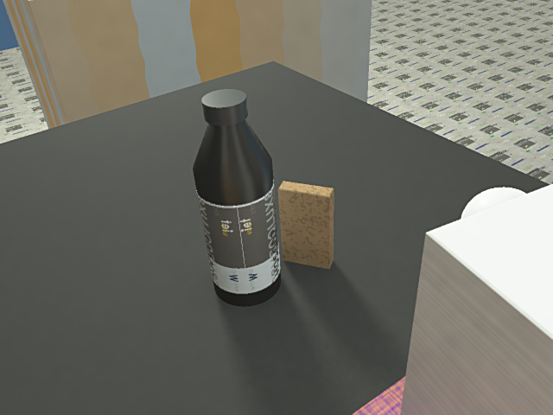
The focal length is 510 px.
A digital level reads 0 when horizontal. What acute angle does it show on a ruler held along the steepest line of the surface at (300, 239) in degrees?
90
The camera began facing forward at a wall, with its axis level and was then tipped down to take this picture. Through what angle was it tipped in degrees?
36
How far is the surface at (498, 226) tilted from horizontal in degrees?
0
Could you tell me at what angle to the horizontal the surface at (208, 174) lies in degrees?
64
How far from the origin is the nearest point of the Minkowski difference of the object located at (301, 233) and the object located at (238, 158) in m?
0.010
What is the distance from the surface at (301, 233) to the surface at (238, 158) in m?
0.113
